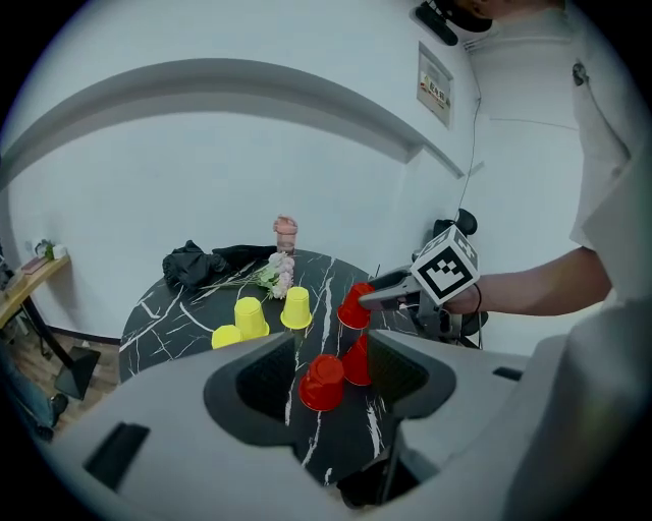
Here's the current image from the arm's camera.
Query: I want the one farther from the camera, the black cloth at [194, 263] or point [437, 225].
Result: Point [437, 225].
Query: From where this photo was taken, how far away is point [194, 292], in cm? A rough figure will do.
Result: Roughly 35 centimeters.
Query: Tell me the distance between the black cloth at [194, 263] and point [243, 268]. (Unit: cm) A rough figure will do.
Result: Roughly 18 centimeters.
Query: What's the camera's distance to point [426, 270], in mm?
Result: Roughly 173 millimeters.
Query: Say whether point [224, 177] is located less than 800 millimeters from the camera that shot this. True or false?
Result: True.
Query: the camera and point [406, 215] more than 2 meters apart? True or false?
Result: False.
